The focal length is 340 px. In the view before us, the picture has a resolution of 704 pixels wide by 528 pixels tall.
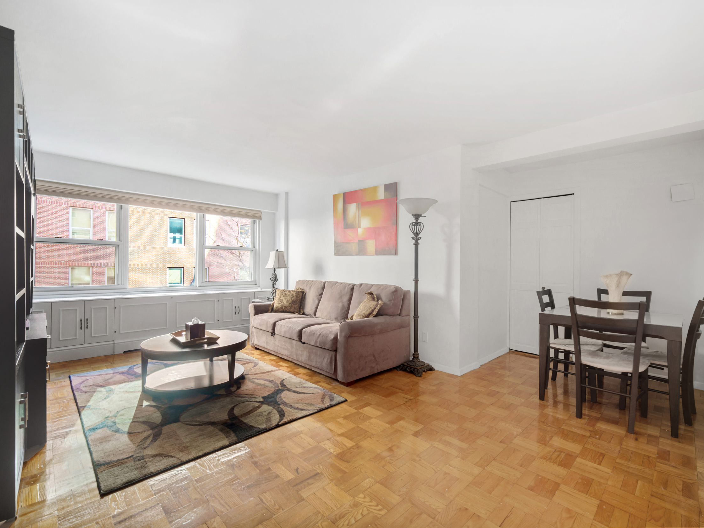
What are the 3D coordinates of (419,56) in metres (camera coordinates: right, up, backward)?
(0.42, 1.27, -2.08)

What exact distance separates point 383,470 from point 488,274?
112 inches

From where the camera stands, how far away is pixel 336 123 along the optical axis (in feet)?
10.3

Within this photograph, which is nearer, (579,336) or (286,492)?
(286,492)

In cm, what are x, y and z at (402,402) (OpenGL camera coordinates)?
(44, -120, -295)

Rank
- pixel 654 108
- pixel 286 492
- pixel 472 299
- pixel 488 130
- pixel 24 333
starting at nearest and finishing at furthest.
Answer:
pixel 286 492, pixel 24 333, pixel 654 108, pixel 488 130, pixel 472 299

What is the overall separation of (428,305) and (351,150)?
198 cm

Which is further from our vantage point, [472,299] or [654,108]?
[472,299]

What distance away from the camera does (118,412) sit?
2798 millimetres

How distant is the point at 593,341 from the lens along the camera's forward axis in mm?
3155

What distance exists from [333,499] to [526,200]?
13.5 feet

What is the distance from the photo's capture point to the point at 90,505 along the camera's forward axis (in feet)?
5.67

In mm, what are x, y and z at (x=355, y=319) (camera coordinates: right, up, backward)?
(48, -611, -3756)

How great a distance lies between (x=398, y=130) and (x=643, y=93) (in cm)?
191

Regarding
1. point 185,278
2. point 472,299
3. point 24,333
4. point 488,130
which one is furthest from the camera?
point 185,278

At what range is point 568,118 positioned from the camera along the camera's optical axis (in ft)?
9.51

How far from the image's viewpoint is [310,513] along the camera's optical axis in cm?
163

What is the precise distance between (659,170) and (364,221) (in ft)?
10.7

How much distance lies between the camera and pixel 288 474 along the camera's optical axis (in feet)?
6.37

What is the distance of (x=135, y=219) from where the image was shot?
5159 mm

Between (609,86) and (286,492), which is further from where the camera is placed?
(609,86)

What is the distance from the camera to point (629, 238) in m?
3.54

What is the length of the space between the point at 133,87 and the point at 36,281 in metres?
3.32
